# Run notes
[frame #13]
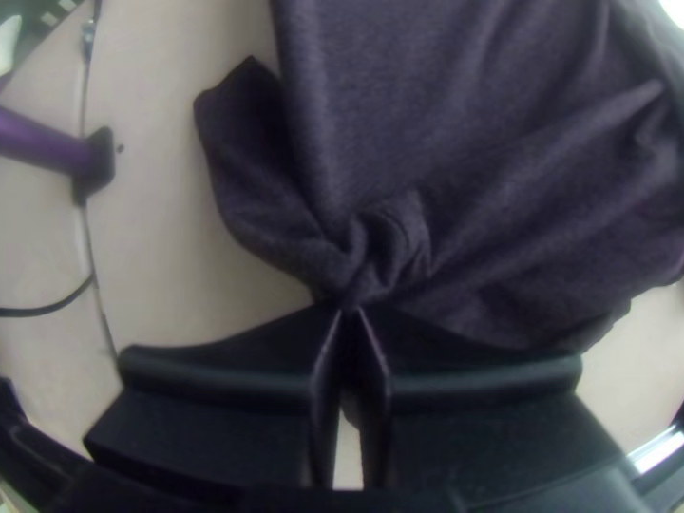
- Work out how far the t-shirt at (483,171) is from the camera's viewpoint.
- Looks like 14.4 centimetres.
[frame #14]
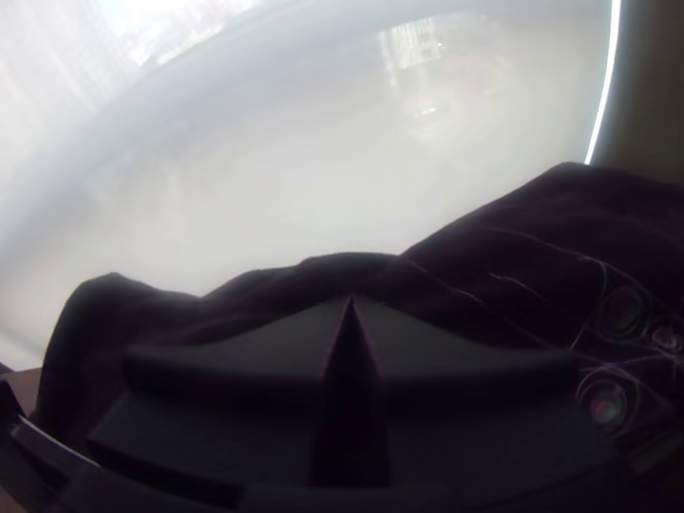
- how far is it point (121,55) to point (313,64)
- 17.8 centimetres
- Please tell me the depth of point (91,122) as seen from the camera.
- Around 23.2 centimetres.
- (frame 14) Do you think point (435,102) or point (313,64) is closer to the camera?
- I'd say point (313,64).
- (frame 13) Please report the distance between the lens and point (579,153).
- Looks like 13.9 centimetres.
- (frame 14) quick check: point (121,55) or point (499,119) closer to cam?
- Point (121,55).
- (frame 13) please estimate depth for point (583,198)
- Looks like 13.9 centimetres.
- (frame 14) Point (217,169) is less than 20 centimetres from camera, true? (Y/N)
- N
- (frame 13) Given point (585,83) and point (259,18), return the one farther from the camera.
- That would be point (259,18).
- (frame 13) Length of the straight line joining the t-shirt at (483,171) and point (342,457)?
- It's about 17.5 centimetres.
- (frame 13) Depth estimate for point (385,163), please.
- I'd estimate 14.4 centimetres.
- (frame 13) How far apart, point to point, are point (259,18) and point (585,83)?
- Roughly 21.5 centimetres.
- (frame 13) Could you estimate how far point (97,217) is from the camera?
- 18.9 centimetres from the camera.
